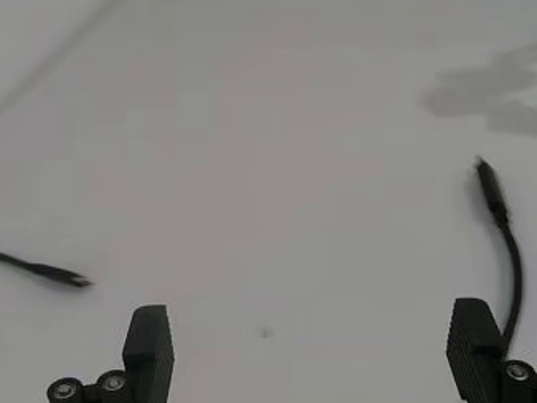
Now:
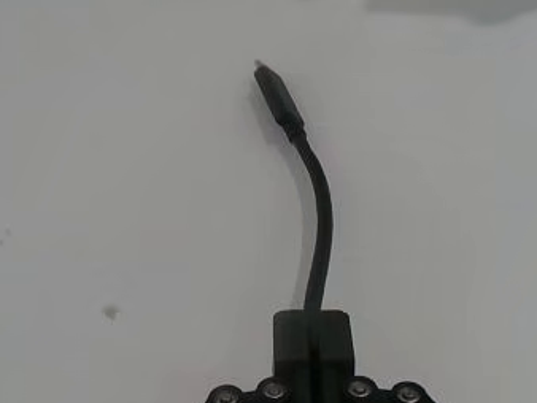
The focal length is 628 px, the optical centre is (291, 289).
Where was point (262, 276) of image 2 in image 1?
[385, 319]
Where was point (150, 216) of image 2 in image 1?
[300, 267]
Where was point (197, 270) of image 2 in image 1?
[334, 310]
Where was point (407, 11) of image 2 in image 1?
[519, 133]
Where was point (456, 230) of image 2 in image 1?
out of view
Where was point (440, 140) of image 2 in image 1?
out of view
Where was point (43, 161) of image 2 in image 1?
[220, 219]
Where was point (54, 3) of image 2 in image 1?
[238, 104]
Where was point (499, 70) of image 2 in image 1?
out of view
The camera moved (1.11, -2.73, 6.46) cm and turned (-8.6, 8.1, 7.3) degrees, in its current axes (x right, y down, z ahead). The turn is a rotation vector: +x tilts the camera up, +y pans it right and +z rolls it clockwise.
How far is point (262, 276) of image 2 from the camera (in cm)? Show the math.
In image 1: (385, 319)
Lens distortion: small
Without the rotation = (385, 319) rotated by (8.6, -8.1, -7.3) degrees = (293, 218)
Shift in y = 218 - 276 = -58 px
Pixels from centre = 218 - 289 = -71 px
Depth = (focal length * move down - pixels from centre * move ahead) / shift = (628 * (-2.73) - (-71) * 6.46) / (-58) = (-1714.44 - (-458.66)) / (-58) = -1255.78 / (-58) = 21.7 cm
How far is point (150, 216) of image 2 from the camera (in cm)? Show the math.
In image 1: (300, 267)
Lens distortion: small
Without the rotation = (300, 267) rotated by (8.6, -8.1, -7.3) degrees = (201, 176)
Shift in x = 201 - 150 = 51 px
Pixels from centre = 201 - 291 = -90 px
Depth = (focal length * move right - pixels from centre * move ahead) / shift = (628 * 1.11 - (-90) * 6.46) / 51 = (697.08 - (-581.4)) / 51 = 1278.48 / 51 = 25.1 cm
